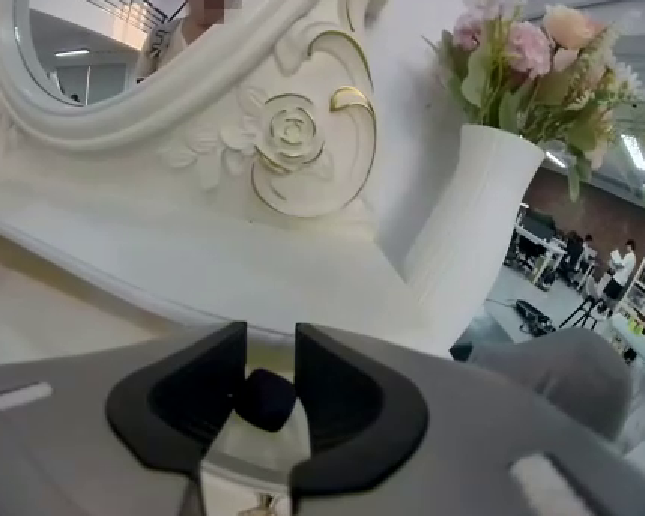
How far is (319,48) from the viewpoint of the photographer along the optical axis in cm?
14.5

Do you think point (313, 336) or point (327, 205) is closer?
point (313, 336)

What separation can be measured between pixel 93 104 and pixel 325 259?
282 millimetres

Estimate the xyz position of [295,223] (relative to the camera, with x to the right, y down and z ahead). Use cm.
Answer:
(-2.7, -3.5, 22.7)

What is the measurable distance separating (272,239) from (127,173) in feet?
0.58

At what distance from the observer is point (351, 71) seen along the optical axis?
0.16m

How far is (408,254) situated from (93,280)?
0.896 feet

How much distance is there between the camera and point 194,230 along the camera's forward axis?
17.6cm

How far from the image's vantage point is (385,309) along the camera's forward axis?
17.3 cm

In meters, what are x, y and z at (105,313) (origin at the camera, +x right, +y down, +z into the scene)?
(-0.207, 0.067, 0.164)

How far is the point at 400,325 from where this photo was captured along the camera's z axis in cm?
16.1

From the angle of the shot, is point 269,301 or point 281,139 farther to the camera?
point 281,139

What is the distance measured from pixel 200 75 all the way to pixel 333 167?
5.73 inches

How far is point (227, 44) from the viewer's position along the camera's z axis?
0.12 metres

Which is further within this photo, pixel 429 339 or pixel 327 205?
pixel 327 205

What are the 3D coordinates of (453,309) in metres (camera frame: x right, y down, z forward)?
(0.122, 0.050, 0.208)

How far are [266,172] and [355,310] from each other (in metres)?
0.14

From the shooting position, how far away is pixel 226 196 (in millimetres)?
205

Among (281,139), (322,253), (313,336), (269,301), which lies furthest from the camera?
(322,253)

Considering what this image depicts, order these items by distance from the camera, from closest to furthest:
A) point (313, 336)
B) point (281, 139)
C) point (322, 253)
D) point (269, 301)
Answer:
point (313, 336) < point (269, 301) < point (281, 139) < point (322, 253)

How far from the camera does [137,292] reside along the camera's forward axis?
110 mm

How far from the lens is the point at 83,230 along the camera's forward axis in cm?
12.0

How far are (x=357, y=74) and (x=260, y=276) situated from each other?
7.46 inches
